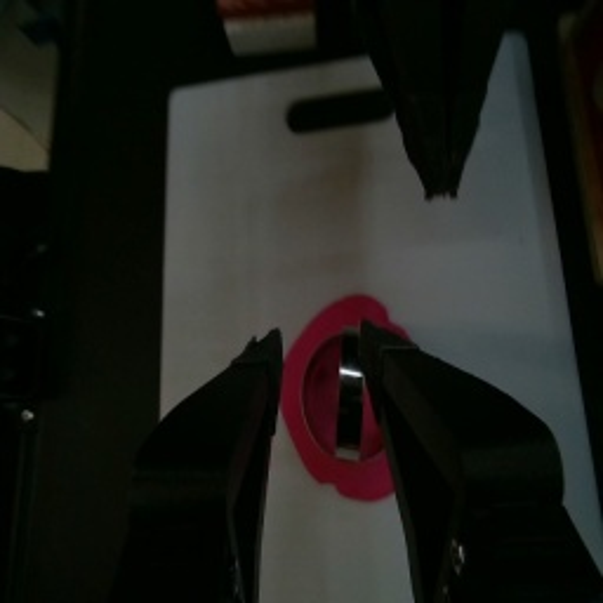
Find the distance between point (x=83, y=368) and the camera. (in centimeters) 27
please estimate depth for point (x=175, y=109)
(in centimeters) 30
Distance of point (x=158, y=83) from the lens? (in centimeters) 30
From this vantage point, how far off is point (x=432, y=248)? (in centimeters) 25
Q: distance between point (x=158, y=83) and point (x=83, y=368)? (in centimeters) 18
Estimate how far from the lens point (x=173, y=312) is. (in centimeters) 27
Tell me the distance between the camera and point (x=418, y=559). (in centimeters) 10
